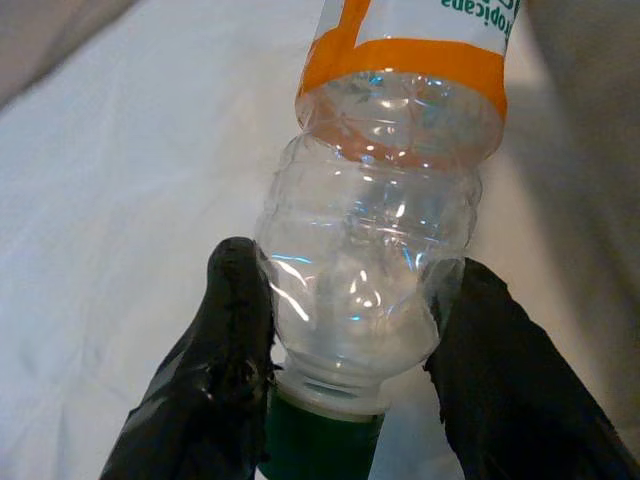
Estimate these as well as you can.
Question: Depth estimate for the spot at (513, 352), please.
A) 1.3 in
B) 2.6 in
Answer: B

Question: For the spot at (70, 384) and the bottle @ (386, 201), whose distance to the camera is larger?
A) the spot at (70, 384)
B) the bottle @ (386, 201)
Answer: A

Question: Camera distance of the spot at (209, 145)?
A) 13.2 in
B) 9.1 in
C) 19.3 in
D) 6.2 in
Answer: B

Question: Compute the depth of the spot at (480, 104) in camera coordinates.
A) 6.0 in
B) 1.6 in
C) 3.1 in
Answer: C

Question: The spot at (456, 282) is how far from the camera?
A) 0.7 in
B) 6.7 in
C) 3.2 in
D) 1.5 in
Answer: C

